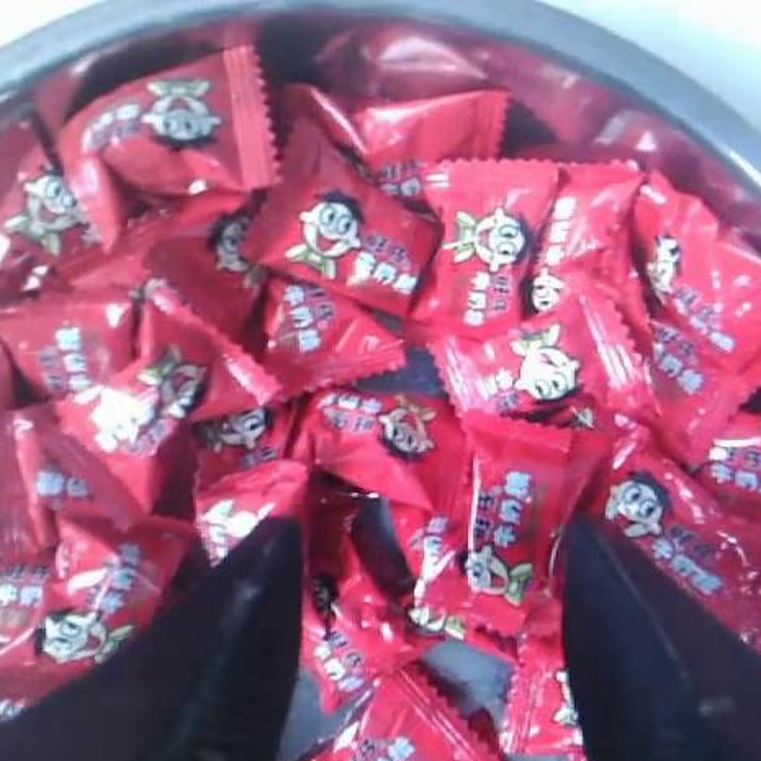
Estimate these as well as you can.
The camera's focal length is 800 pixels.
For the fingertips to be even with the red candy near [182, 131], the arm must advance 48 mm.
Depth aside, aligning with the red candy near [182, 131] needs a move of 45 mm to the left and 59 mm up.
